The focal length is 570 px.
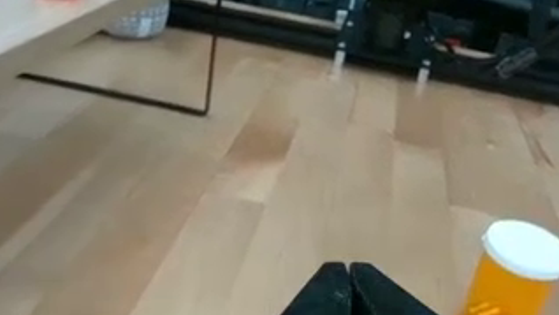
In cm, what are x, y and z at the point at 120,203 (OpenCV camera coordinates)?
(-11.7, 3.4, 42.3)

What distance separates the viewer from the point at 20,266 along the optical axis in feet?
1.17

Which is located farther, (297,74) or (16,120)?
(297,74)

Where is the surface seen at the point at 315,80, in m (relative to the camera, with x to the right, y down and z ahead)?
(0.044, -0.093, 0.701)

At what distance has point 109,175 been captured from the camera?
0.45 m

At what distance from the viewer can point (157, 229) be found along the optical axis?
0.40m

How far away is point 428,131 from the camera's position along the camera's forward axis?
0.61 metres

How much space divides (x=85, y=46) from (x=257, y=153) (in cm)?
30.2

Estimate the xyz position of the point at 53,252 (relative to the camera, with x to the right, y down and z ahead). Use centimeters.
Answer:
(-14.7, 6.2, 37.0)

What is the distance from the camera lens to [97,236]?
39.0 cm

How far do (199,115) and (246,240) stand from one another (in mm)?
200

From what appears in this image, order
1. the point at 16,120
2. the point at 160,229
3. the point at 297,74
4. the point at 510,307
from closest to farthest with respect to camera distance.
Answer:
the point at 510,307 → the point at 160,229 → the point at 16,120 → the point at 297,74

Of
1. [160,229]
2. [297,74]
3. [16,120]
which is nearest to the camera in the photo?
[160,229]

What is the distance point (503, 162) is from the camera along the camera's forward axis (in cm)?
57.5

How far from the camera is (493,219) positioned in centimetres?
47.3

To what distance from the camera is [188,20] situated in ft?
2.58

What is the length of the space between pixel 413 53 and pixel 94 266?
1.653ft

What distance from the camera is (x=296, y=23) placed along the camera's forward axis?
0.79m

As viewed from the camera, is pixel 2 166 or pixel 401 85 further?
pixel 401 85

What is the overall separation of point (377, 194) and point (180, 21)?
0.44 metres

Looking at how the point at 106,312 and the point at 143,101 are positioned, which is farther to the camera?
the point at 143,101

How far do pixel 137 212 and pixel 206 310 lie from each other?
0.11m

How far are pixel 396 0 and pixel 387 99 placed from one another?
113 mm
